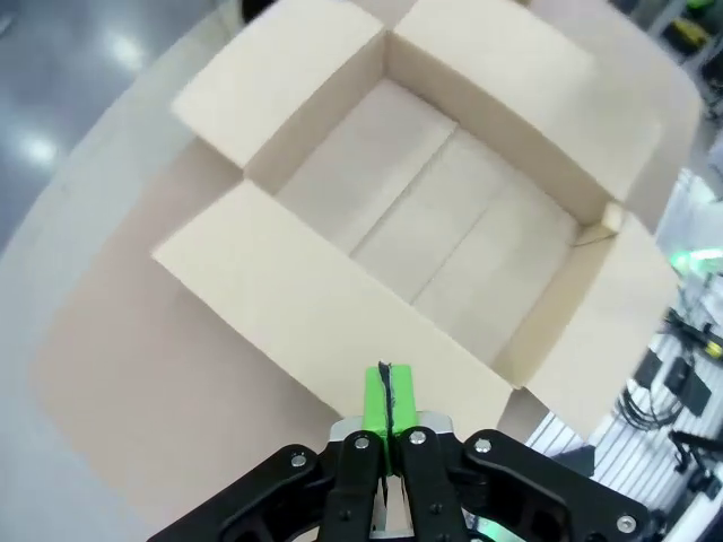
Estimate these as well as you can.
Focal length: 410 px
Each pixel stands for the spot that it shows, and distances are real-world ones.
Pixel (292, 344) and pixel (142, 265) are 11.3 inches apart.
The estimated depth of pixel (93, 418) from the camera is 18.1 inches.
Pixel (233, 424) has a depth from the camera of 18.3 inches.
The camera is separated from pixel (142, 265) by 19.1 inches.
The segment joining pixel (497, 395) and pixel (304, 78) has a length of 15.2 inches.
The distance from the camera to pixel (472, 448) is 3.8 inches.
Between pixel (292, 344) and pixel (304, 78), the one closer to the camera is pixel (292, 344).
